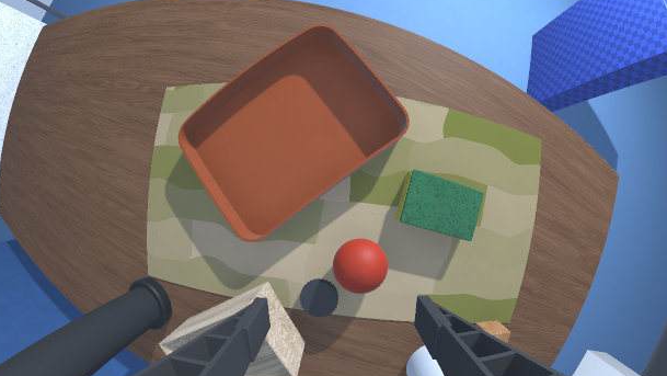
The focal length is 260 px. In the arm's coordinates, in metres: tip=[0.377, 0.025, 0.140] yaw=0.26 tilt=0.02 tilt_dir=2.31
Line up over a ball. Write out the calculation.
Ball: at (359, 265)
Spot straight below the gripper: (342, 254)
Gap right in the image ≈ 0.018 m
Gap up in the image ≈ -0.009 m
Image right, in the arm's axes = (cos(yaw), sin(yaw)) = (cos(0.26), sin(0.26)) = (0.966, 0.257)
Image up, in the arm's axes = (-sin(yaw), cos(yaw)) = (-0.257, 0.966)
Move = gap right · image right + gap up · image up = 0.018 · (0.966, 0.257) + (-0.009) · (-0.257, 0.966) = (0.020, -0.004) m
Target = tip + move = (0.377, 0.025) + (0.020, -0.004) = (0.397, 0.021) m
Length of the move = √(0.020² + (-0.004)²) = 0.02040 m
Lined up before the move (within 0.02 m)? 0.02040 ≥ 0.02, so no
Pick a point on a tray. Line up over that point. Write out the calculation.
Tray: at (290, 130)
Spot straight below the gripper: (342, 254)
Gap right in the image ≈ -0.066 m
Gap up in the image ≈ 0.153 m
Image right, in the arm's axes = (cos(yaw), sin(yaw)) = (cos(0.26), sin(0.26)) = (0.966, 0.257)
Image up, in the arm's axes = (-sin(yaw), cos(yaw)) = (-0.257, 0.966)
Move = gap right · image right + gap up · image up = -0.066 · (0.966, 0.257) + 0.153 · (-0.257, 0.966) = (-0.103, 0.131) m
Target = tip + move = (0.377, 0.025) + (-0.103, 0.131) = (0.274, 0.156) m
Length of the move = √((-0.103)² + 0.131²) = 0.167 m
Lined up before the move (within 0.02 m)? 0.167 ≥ 0.02, so no
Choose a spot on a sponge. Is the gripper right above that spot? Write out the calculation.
Sponge: at (439, 205)
Spot straight below the gripper: (342, 254)
Gap right in the image ≈ 0.120 m
Gap up in the image ≈ 0.055 m
Image right, in the arm's axes = (cos(yaw), sin(yaw)) = (cos(0.26), sin(0.26)) = (0.966, 0.257)
Image up, in the arm's axes = (-sin(yaw), cos(yaw)) = (-0.257, 0.966)
Move = gap right · image right + gap up · image up = 0.120 · (0.966, 0.257) + 0.055 · (-0.257, 0.966) = (0.102, 0.084) m
Target = tip + move = (0.377, 0.025) + (0.102, 0.084) = (0.479, 0.109) m
Length of the move = √(0.102² + 0.084²) = 0.132 m
Lined up (within 0.02 m)? 0.132 ≥ 0.02, so no
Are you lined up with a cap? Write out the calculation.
Cap: at (319, 297)
Spot straight below the gripper: (342, 254)
Gap right in the image ≈ -0.031 m
Gap up in the image ≈ -0.066 m
Image right, in the arm's axes = (cos(yaw), sin(yaw)) = (cos(0.26), sin(0.26)) = (0.966, 0.257)
Image up, in the arm's axes = (-sin(yaw), cos(yaw)) = (-0.257, 0.966)
Move = gap right · image right + gap up · image up = -0.031 · (0.966, 0.257) + (-0.066) · (-0.257, 0.966) = (-0.013, -0.072) m
Target = tip + move = (0.377, 0.025) + (-0.013, -0.072) = (0.364, -0.047) m
Length of the move = √((-0.013)² + (-0.072)²) = 0.073 m
Lined up (within 0.02 m)? 0.073 ≥ 0.02, so no
